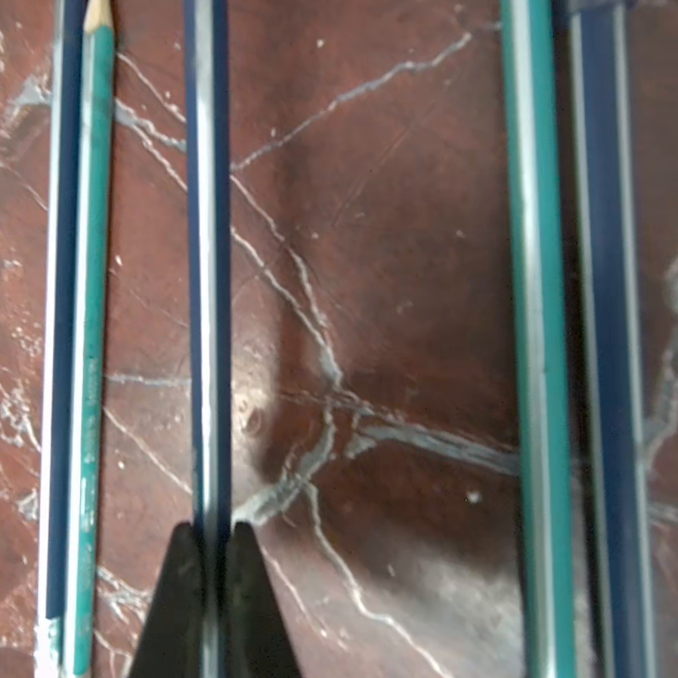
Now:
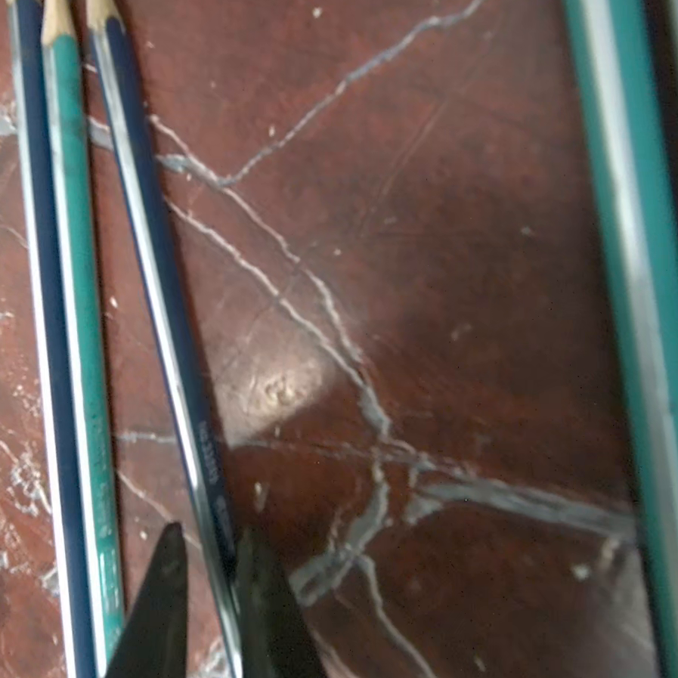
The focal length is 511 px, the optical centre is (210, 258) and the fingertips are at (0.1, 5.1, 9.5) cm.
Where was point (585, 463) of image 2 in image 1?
[484, 414]
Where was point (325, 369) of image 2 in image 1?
[295, 330]
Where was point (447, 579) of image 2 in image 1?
[373, 503]
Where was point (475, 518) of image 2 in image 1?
[399, 454]
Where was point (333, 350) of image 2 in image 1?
[303, 315]
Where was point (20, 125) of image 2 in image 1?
[53, 97]
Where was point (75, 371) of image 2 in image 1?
[79, 318]
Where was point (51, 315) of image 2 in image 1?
[63, 267]
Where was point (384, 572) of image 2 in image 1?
[324, 497]
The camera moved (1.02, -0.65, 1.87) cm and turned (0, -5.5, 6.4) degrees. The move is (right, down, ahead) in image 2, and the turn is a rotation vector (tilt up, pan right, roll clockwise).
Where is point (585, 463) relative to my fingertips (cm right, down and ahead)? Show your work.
Match in image 1: (484, 414)
Lens distortion: small
Without the rotation = (484, 414) rotated by (0, 5.5, -6.4) degrees = (568, 387)
Parallax in y = 387 - 463 = -76 px
Pixels from centre = 387 - 258 = 129 px
Depth = (focal length × move down - pixels from centre × move ahead) / parallax = (511 × (-0.65) - 129 × 1.87) / (-76) = (-332.15 - 241.23) / (-76) = -573.38 / (-76) = 7.5 cm
Right of the camera ≈ 5.6 cm
Down from the camera ≈ 2.8 cm
Offset = (right, down, depth) - fingertips = (5.6, 2.8, 7.5) - (0.1, 5.1, 9.5) = (5.5, -2.3, -2.0) cm
Between the fingers? no
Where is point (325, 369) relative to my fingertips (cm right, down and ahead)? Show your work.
Match in image 1: (295, 330)
Lens distortion: small
Without the rotation = (295, 330) rotated by (0, 5.5, -6.4) degrees = (354, 319)
Parallax in y = 319 - 369 = -50 px
Pixels from centre = 319 - 258 = 61 px
Depth = (focal length × move down - pixels from centre × move ahead) / parallax = (511 × (-0.65) - 61 × 1.87) / (-50) = (-332.15 - 114.07) / (-50) = -446.22 / (-50) = 8.9 cm
Right of the camera = (x - centre x) × depth / focal length = (325 - 210) × 8.9 / 511 = 2.0 cm
Down from the camera = (y - centre y) × depth / focal length = (369 - 258) × 8.9 / 511 = 1.9 cm
Offset = (right, down, depth) - fingertips = (2.0, 1.9, 8.9) - (0.1, 5.1, 9.5) = (1.9, -3.2, -0.6) cm
Between the fingers? no
